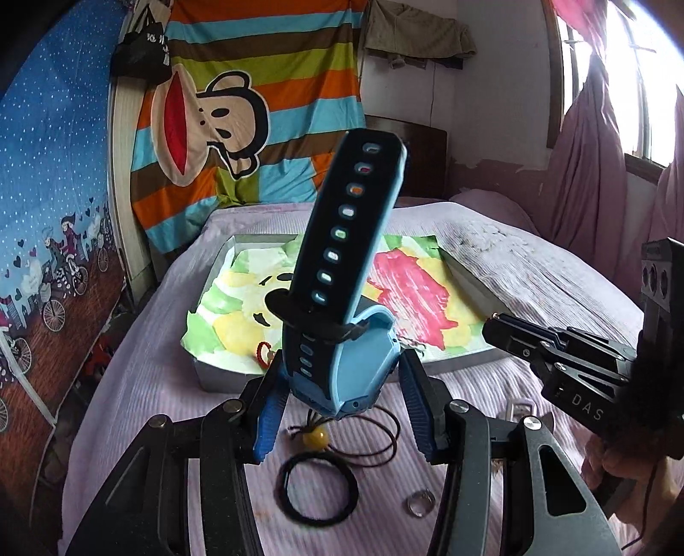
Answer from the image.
* **camera-nearest of the grey tray at (478, 291) and the blue watch at (346, 294):** The blue watch
* **more remote of the spot at pixel (188, 284) and the spot at pixel (225, 170):** The spot at pixel (225, 170)
* **the spot at pixel (324, 368) depth (from camera):** 2.9 in
* **measured distance the spot at pixel (252, 153) to the blue watch at (346, 294):** 54.3 in
* **real distance the grey tray at (478, 291) to the spot at pixel (282, 491):** 13.5 in
